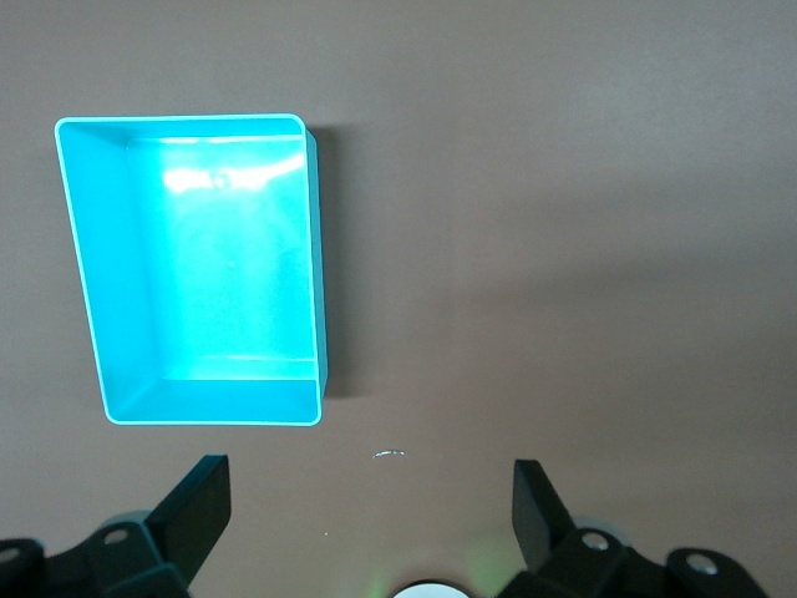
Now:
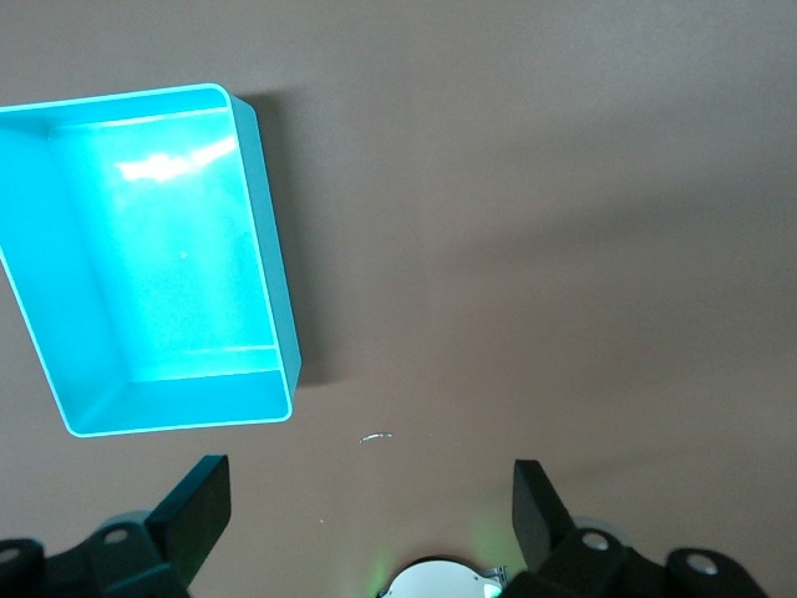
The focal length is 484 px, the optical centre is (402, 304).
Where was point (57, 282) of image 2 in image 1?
[116, 277]
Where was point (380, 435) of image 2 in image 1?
[393, 452]
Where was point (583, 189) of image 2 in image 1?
[602, 239]
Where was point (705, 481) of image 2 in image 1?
[698, 526]
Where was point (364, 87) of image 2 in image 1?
[415, 131]
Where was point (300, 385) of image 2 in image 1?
[325, 396]
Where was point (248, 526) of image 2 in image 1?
[254, 532]
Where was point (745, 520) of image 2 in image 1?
hidden
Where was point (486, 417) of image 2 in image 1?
[495, 444]
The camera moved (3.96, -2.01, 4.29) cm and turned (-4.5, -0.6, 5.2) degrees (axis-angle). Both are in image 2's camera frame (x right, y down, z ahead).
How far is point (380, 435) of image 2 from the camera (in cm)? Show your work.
Same point in image 1: (393, 452)
Lens distortion: small
With the camera's turn undone = (393, 452) rotated by (4.5, 0.6, -5.2) degrees = (410, 411)
Disparity in x = 410 - 380 = 30 px
Pixels from centre = 410 - 402 = 8 px
Depth = (focal length * move right - pixels from centre * move ahead) / disparity = (484 * 3.96 - 8 * 4.29) / 30 = (1916.64 - 34.32) / 30 = 1882.32 / 30 = 62.7 cm
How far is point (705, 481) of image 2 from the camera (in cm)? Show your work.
Same point in image 1: (698, 526)
Lens distortion: small
With the camera's turn undone = (698, 526) rotated by (4.5, 0.6, -5.2) degrees = (713, 456)
Disparity in y = 456 - 481 = -25 px
Pixels from centre = 456 - 304 = 152 px
Depth = (focal length * move down - pixels from centre * move ahead) / disparity = (484 * (-2.01) - 152 * 4.29) / (-25) = (-972.84 - 652.08) / (-25) = -1624.92 / (-25) = 65.0 cm
